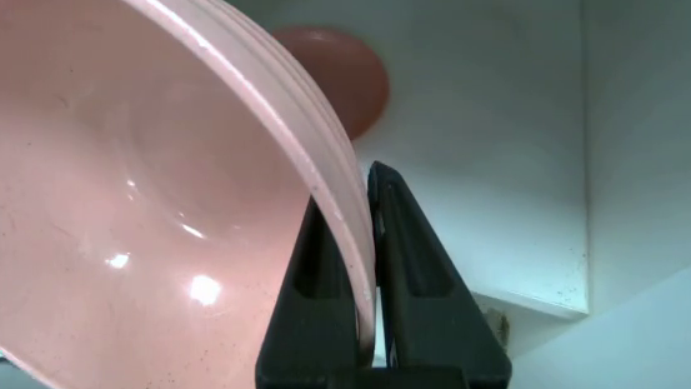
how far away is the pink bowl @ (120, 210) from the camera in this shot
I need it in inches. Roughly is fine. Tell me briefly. Estimated at 6 inches.
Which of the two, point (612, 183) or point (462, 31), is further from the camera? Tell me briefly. It's point (462, 31).
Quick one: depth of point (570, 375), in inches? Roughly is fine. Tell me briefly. The camera is 11 inches from point (570, 375).
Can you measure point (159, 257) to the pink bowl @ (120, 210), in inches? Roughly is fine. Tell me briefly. About 1 inch apart.
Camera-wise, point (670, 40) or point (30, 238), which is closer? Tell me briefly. point (30, 238)
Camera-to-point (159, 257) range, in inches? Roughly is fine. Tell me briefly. It's 6 inches away.
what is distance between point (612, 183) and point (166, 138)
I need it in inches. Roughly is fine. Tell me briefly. About 11 inches apart.
